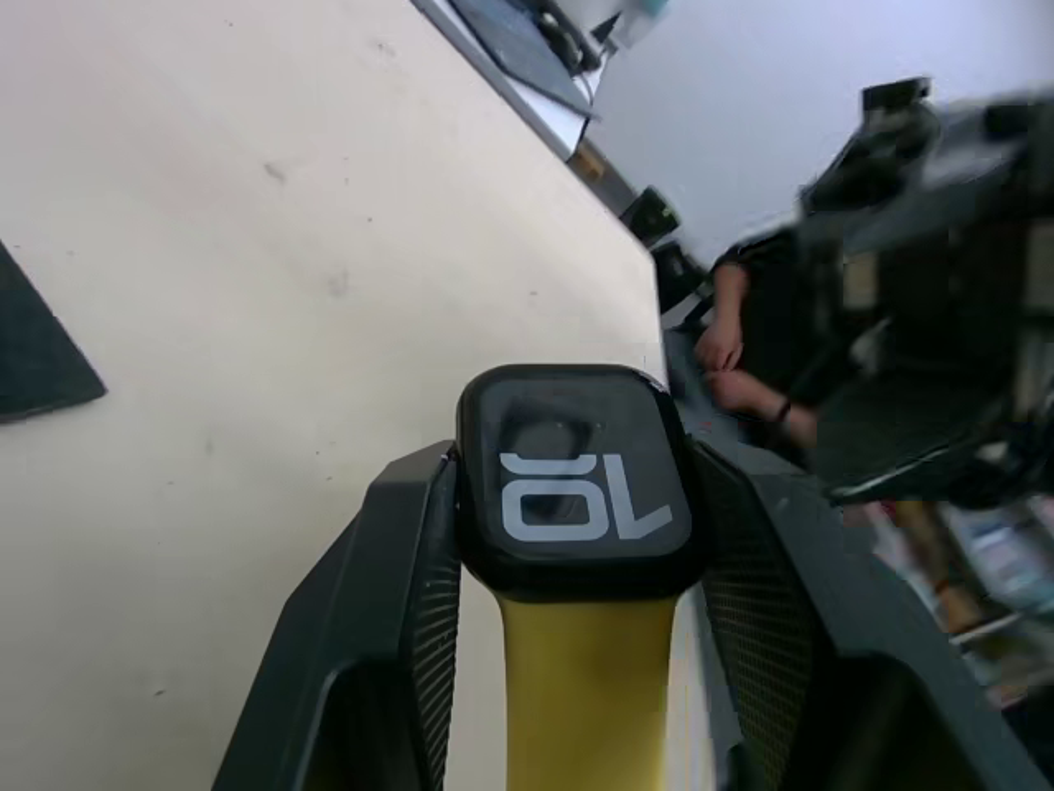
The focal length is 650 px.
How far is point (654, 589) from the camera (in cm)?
8.3
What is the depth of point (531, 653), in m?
0.09
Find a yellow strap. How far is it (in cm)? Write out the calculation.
Position in the image: (587, 666)
Endpoints: (508, 693), (666, 693)
Apparent size = 666 − 508 = 158 px
Physical size ≈ 2.2 cm
Distance from the camera = focal length × physical size / apparent size = 650 × 2.2 / 158 = 9.1 cm
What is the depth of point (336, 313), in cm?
23.2
